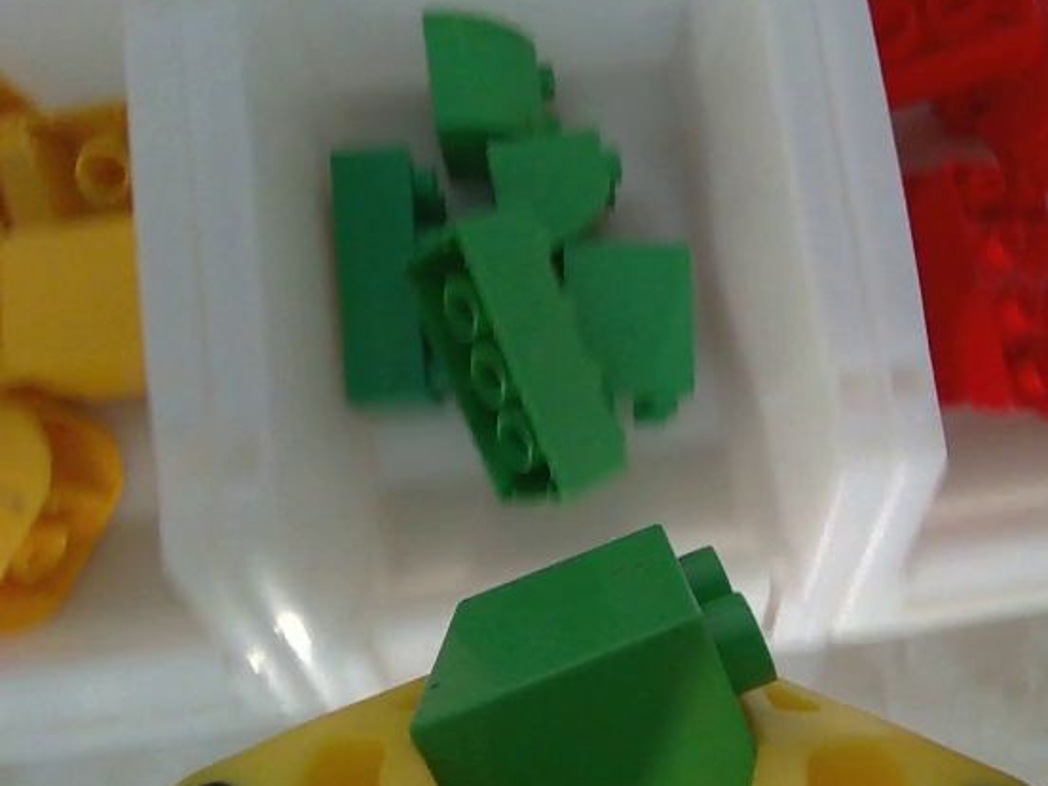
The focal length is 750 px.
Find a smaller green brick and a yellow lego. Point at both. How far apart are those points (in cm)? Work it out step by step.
Smaller green brick: pixel (386, 198), depth ≈ 18.1 cm
Yellow lego: pixel (69, 283), depth ≈ 16.3 cm
Gap in the image plane ≈ 6.9 cm
Depth gap = 18.1 - 16.3 = 1.8 cm
Distance = √(gap in the image plane² + depth gap²) = √(6.9² + 1.8²) = 7.1 cm
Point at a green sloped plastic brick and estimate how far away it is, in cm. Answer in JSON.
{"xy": [490, 90], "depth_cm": 18.8}
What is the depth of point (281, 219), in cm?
14.3
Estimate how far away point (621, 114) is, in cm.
21.6
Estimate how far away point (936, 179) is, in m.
0.183
